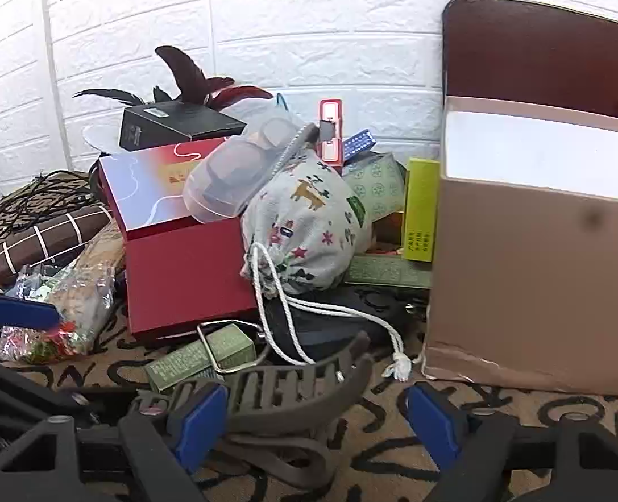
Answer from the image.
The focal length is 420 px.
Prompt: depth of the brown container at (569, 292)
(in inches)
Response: The brown container at (569, 292) sits 6.2 in from the camera.

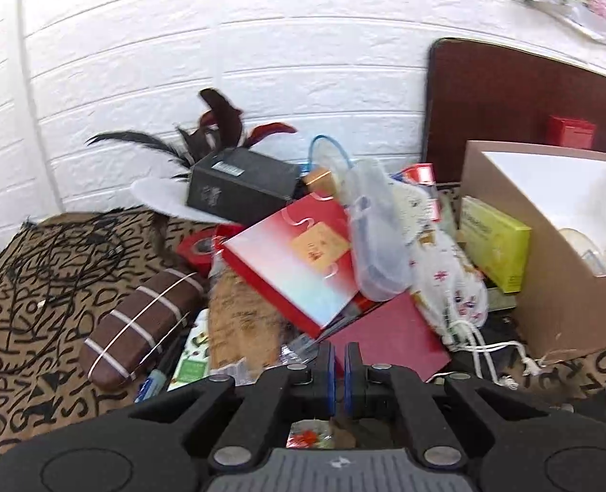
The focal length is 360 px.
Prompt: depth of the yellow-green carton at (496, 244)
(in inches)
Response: The yellow-green carton at (496, 244) sits 11.4 in from the camera.

